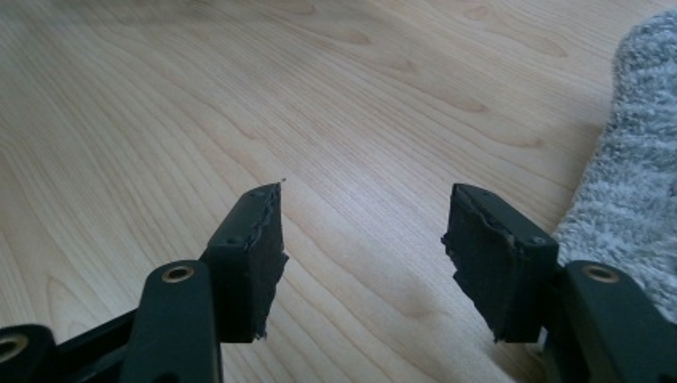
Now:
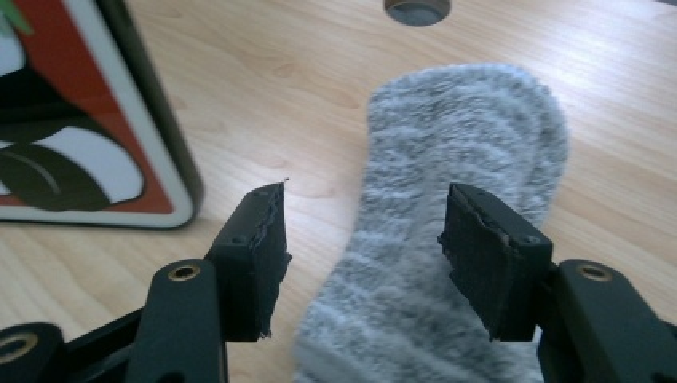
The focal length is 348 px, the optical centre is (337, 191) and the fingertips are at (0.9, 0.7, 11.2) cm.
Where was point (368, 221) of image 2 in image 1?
[612, 171]
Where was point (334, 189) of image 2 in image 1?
[541, 140]
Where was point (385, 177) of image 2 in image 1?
[648, 123]
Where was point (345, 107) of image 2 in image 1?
[551, 56]
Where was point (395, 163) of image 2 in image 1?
[666, 107]
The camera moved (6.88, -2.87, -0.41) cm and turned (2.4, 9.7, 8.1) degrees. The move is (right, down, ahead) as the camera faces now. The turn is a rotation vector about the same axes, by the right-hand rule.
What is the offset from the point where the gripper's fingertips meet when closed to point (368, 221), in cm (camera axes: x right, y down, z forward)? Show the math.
Match in image 1: (612, 171)
Lens distortion: small
Corrected for the turn = (612, 171) rotated by (-2.4, -9.7, -8.1) degrees = (523, 156)
Shift in x = 523 - 368 = 155 px
Pixels from centre = 523 - 337 = 186 px
Depth = (focal length · move right - pixels from centre · move ahead) / shift = (348 · 6.88 - 186 · (-0.41)) / 155 = (2394.24 - (-76.26)) / 155 = 2470.5 / 155 = 15.9 cm
Right of the camera = (x - centre x) · depth / focal length = (368 - 337) · 15.9 / 348 = 1.4 cm
Down from the camera = (y - centre y) · depth / focal length = (221 - 191) · 15.9 / 348 = 1.4 cm
Offset = (right, down, depth) - fingertips = (1.4, 1.4, 15.9) - (0.9, 0.7, 11.2) = (0.5, 0.7, 4.7) cm
Between the fingers? no
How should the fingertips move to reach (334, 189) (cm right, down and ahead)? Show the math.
Match in image 1: (541, 140)
Lens distortion: small
Corrected for the turn = (541, 140) rotated by (-2.4, -9.7, -8.1) degrees = (460, 136)
Shift in x = 460 - 334 = 126 px
Pixels from centre = 460 - 337 = 123 px
Depth = (focal length · move right - pixels from centre · move ahead) / shift = (348 · 6.88 - 123 · (-0.41)) / 126 = (2394.24 - (-50.43)) / 126 = 2444.67 / 126 = 19.4 cm
Right of the camera = (x - centre x) · depth / focal length = (334 - 337) · 19.4 / 348 = -0.2 cm
Down from the camera = (y - centre y) · depth / focal length = (189 - 191) · 19.4 / 348 = -0.1 cm
Offset = (right, down, depth) - fingertips = (-0.2, -0.1, 19.4) - (0.9, 0.7, 11.2) = (-1.1, -0.8, 8.2) cm
Between the fingers? no
